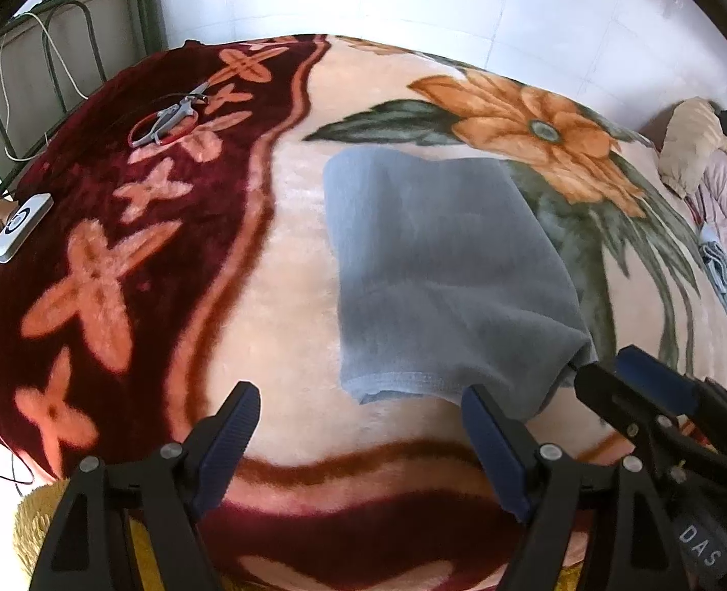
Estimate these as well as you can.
**What is the distance between the point at [374, 152] and the point at [165, 258], measured point to point? In cm, please. Format: JSON**
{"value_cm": 19.1}

**How far is the point at [152, 255] away from the point at [155, 317]? In cm, please. Format: JSON**
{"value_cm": 6.2}

**More than 20 centimetres between the camera and the point at [488, 108]? Format: JSON**
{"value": true}

**Pick the farther one: the point at [298, 566] or the point at [155, 317]. Format: JSON**
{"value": "point at [155, 317]"}

**Quick one: depth of the point at [374, 152]? In cm, please. Format: JSON**
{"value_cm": 23.7}

**Check which of the point at [410, 463] and the point at [152, 255] is farther from the camera. Format: JSON**
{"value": "point at [152, 255]"}

